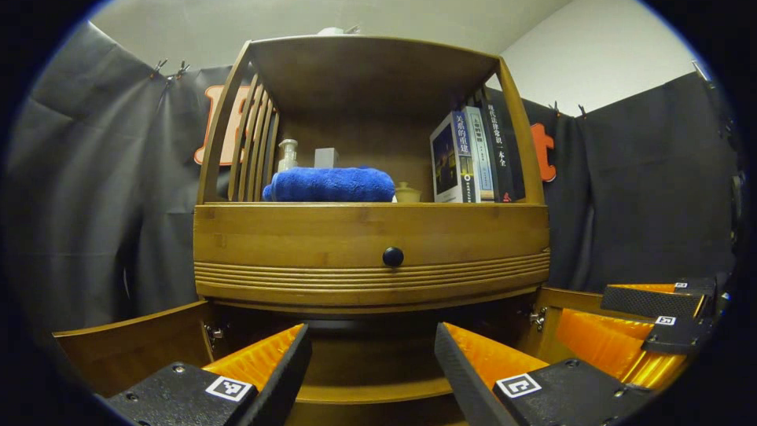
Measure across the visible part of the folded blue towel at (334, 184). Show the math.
True size ~ 17.6 cm
Edges: (270, 184), (394, 184)
Apparent size = 394 - 270 = 124 px
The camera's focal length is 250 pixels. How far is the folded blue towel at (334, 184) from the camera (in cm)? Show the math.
Depth = focal length * true size / apparent size = 250 * 17.6 / 124 = 35.5 cm
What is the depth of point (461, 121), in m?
0.48
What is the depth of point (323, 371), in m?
0.40
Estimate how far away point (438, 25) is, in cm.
126.3
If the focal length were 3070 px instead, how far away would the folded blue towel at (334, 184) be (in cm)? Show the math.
Depth = focal length * true size / apparent size = 3070 * 17.6 / 124 = 435.7 cm
